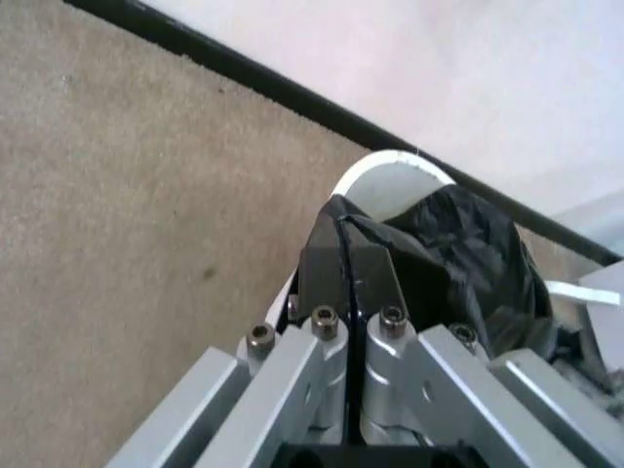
<question>Looking at this photo, what's the depth of the garbage bag located at [468, 264]? A rough figure will do. Write numbers in words.</question>
<answer>three hundred thirty-two millimetres</answer>
<question>At what distance from the camera does the spot at pixel [146, 384] appear? A rough figure will do. Write numbers in words.</question>
<answer>four hundred three millimetres</answer>
<question>From the camera's point of view, how much farther is the spot at pixel [599, 127] than the spot at pixel [410, 350]? A rough figure will do. Write numbers in words.</question>
<answer>five hundred seventy-three millimetres</answer>
<question>How much distance separates the camera from the spot at pixel [250, 405]? A rough figure will do. Write numbers in words.</question>
<answer>sixty-five millimetres</answer>
<question>Could you figure out which of the spot at pixel [140, 203] and the spot at pixel [300, 355] is farther away?</question>
<answer>the spot at pixel [140, 203]</answer>
<question>Guess how far the spot at pixel [532, 112] is from the lens. A rough figure will do. Write numbers in words.</question>
<answer>six hundred thirty-seven millimetres</answer>
<question>How far is the garbage bag located at [468, 264] away from the spot at pixel [146, 384]? A rough figure will do. Write numbers in words.</question>
<answer>four hundred three millimetres</answer>
<question>dist the spot at pixel [300, 355] to the spot at pixel [140, 203]? A rough figure will do. Write numbers in words.</question>
<answer>four hundred seventy-five millimetres</answer>
